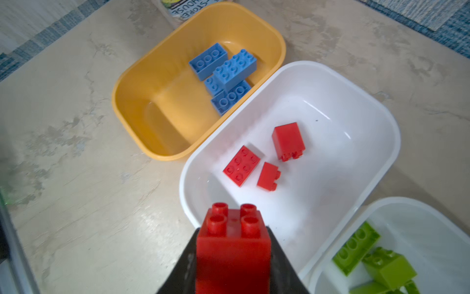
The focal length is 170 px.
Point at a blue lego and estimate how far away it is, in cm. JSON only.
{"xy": [213, 57], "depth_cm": 29.3}
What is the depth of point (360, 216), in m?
0.165
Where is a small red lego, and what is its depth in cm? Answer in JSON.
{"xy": [242, 164], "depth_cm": 23.5}
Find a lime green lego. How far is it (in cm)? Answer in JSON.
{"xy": [356, 247], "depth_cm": 20.1}
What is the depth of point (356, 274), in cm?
20.4
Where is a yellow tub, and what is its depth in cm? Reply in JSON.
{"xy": [165, 111], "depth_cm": 29.3}
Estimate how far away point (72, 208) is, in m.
0.263
